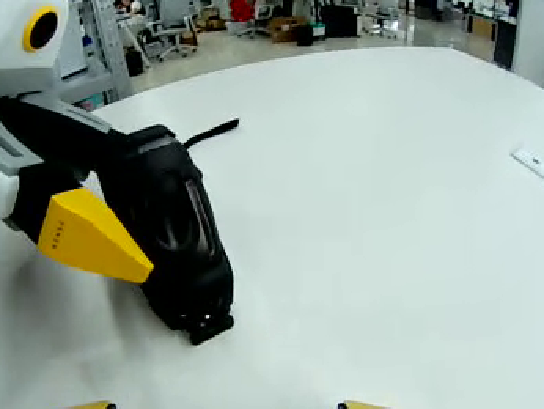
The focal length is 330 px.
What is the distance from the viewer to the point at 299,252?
0.662 feet

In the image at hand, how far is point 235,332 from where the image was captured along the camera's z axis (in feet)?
0.521

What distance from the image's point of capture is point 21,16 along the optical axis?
109 mm

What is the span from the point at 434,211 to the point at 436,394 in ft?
0.460

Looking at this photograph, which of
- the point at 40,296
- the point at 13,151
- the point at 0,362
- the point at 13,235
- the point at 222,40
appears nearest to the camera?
the point at 13,151

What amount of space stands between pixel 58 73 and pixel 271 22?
3642 millimetres

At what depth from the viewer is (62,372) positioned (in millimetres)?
136

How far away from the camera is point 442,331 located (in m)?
0.152

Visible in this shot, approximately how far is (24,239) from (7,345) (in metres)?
0.110

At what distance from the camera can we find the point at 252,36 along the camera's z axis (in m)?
4.418

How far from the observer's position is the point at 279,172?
0.273 metres

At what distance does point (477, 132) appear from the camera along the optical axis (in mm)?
347

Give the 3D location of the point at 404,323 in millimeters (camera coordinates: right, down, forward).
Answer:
(72, 60, 158)

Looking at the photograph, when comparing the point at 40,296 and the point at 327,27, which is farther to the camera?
the point at 327,27

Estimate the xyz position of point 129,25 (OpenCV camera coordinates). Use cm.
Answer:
(-162.9, -225.8, 338.1)

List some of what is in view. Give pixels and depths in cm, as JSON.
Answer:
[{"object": "tape measure", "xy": [178, 232], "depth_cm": 14.0}]

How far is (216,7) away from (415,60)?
5196mm

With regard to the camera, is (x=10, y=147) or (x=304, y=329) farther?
(x=304, y=329)
